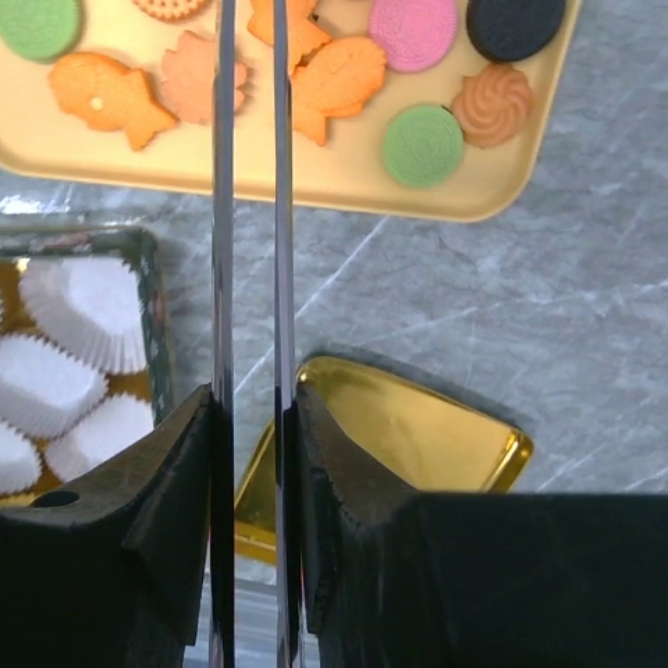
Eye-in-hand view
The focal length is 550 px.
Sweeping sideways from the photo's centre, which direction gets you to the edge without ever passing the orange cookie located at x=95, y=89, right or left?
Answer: right
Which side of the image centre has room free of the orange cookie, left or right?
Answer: right
